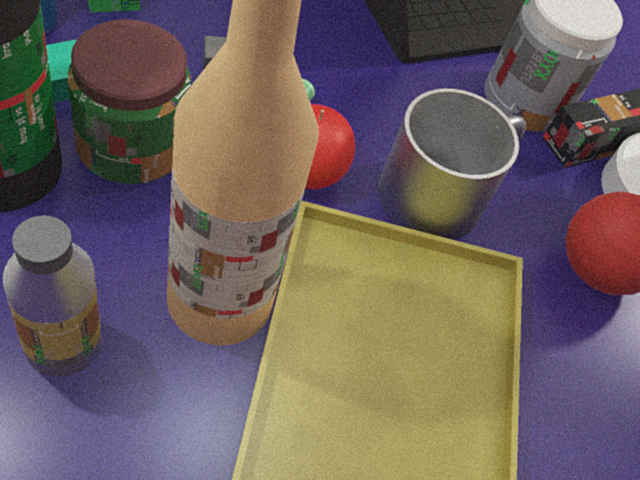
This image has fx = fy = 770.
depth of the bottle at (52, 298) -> approximately 42.8 centimeters
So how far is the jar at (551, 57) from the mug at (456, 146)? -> approximately 10.7 centimeters
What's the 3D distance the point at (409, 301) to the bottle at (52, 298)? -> approximately 26.6 centimeters
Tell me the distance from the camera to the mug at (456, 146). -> approximately 64.9 centimeters
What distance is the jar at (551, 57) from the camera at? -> approximately 63.9 centimeters
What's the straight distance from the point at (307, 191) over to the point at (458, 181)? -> approximately 13.0 centimeters
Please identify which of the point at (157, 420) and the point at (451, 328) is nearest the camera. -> the point at (157, 420)
